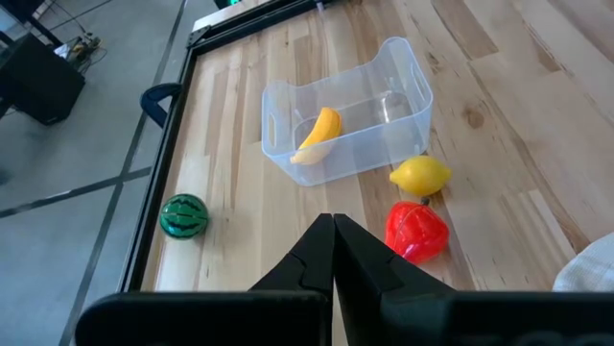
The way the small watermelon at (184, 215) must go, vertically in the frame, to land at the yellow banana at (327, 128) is up.
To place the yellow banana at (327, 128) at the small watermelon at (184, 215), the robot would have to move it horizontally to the left in the image.
